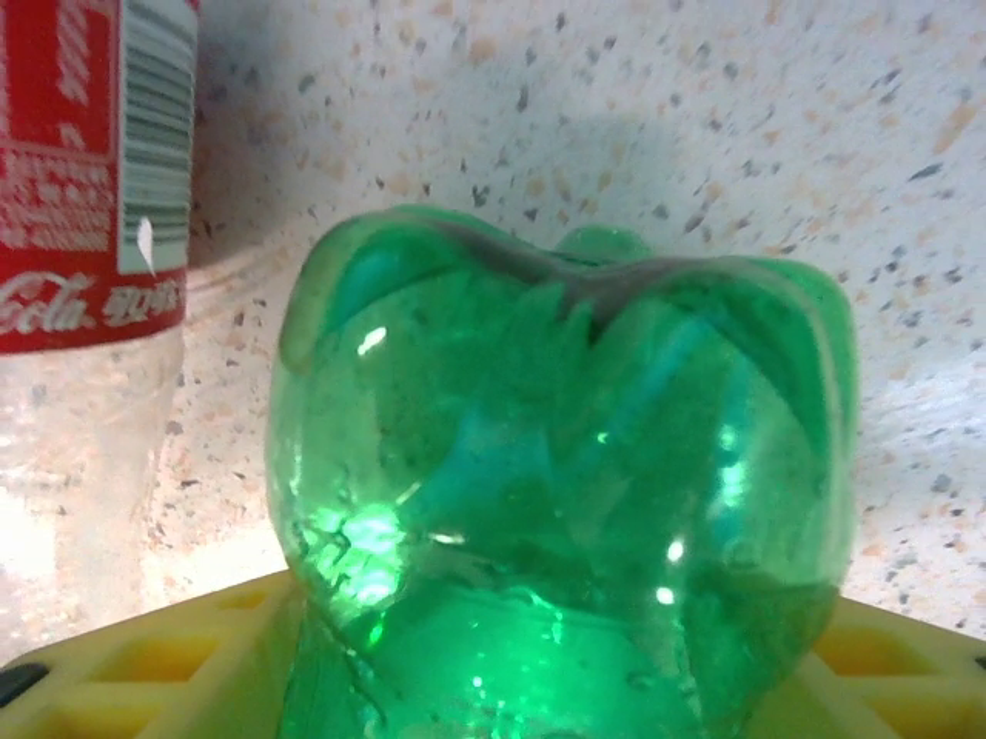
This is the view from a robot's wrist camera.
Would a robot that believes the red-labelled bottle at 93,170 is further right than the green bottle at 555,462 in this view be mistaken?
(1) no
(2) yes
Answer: (2)
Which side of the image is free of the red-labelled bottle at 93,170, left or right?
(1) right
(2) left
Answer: (1)
